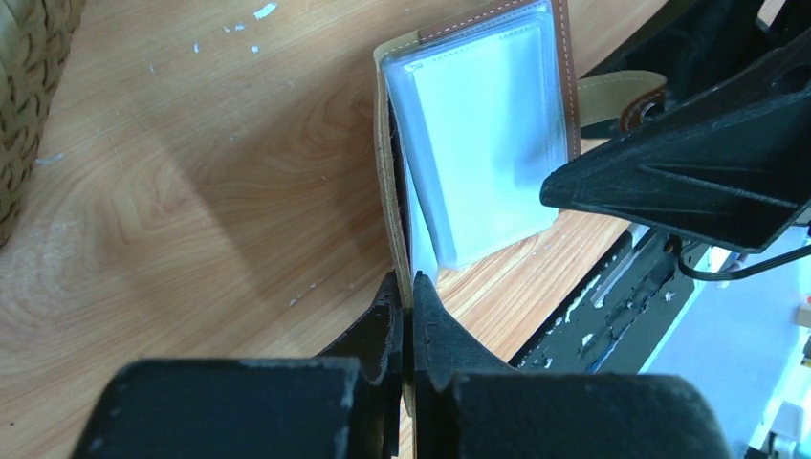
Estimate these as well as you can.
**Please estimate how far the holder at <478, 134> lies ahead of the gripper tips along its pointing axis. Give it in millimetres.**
43 mm

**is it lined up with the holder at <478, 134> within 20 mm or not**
No

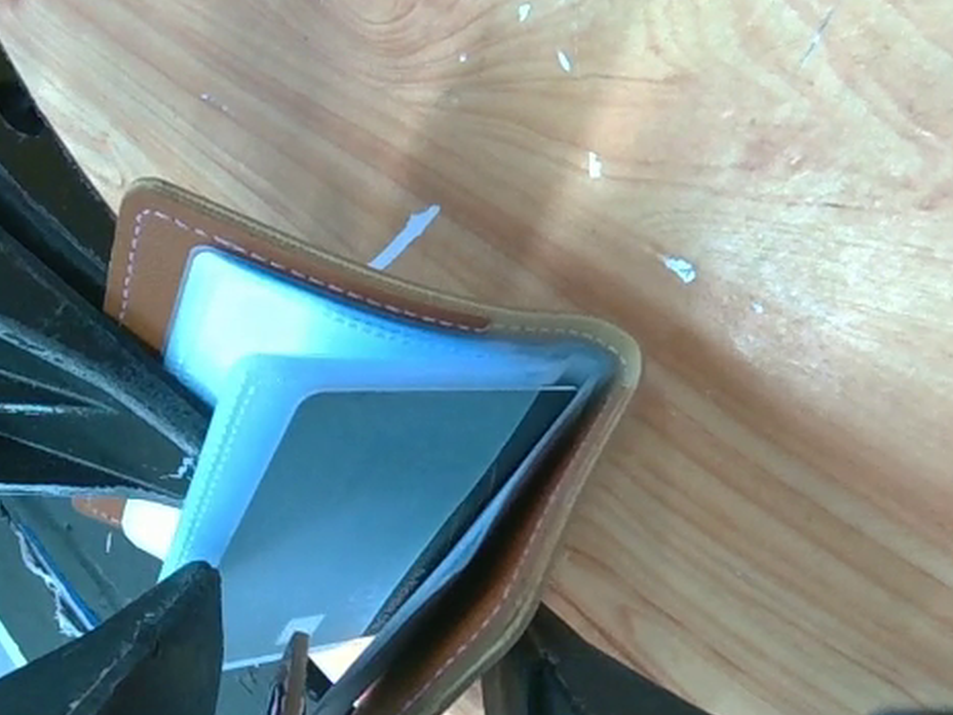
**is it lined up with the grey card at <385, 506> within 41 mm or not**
Yes

